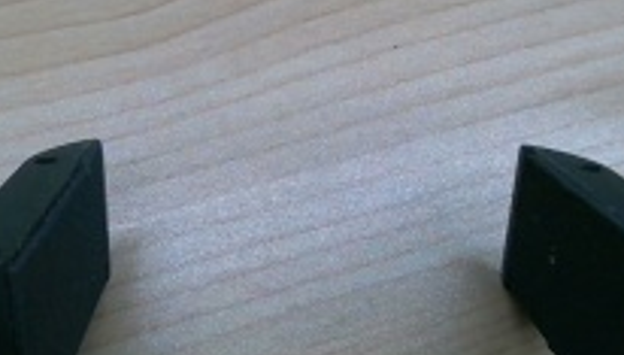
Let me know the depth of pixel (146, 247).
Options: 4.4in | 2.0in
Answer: 4.4in
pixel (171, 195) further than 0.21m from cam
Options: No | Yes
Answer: No
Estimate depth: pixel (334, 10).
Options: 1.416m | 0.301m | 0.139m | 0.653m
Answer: 0.139m
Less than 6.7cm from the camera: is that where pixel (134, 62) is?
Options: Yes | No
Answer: No
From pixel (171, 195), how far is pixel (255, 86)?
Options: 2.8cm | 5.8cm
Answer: 2.8cm
